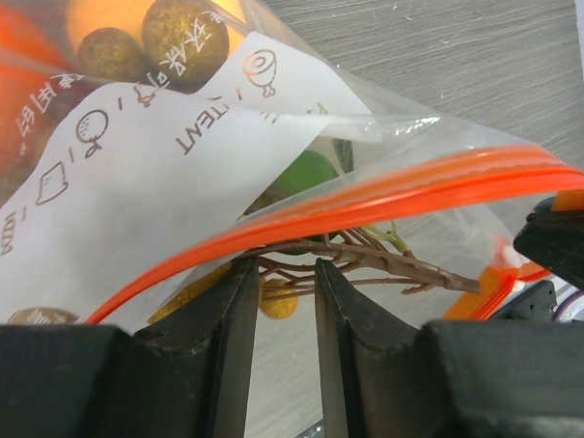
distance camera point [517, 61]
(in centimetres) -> 42.9
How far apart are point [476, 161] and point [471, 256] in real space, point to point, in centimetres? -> 36.4
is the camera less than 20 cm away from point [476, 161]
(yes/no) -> Yes.
